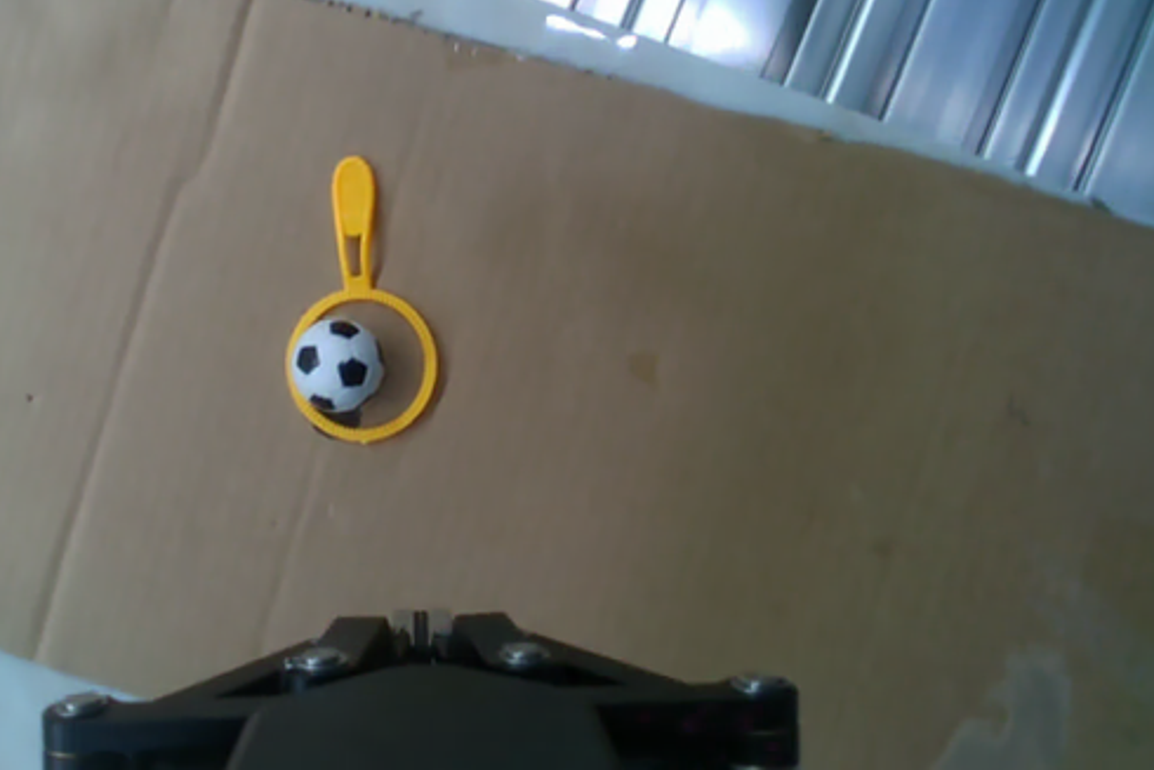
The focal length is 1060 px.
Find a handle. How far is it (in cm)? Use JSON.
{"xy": [352, 173], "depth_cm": 41.8}
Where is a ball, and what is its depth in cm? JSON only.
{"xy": [335, 349], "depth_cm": 38.7}
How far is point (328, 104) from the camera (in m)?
0.421
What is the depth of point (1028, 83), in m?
0.407
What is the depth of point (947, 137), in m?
0.409
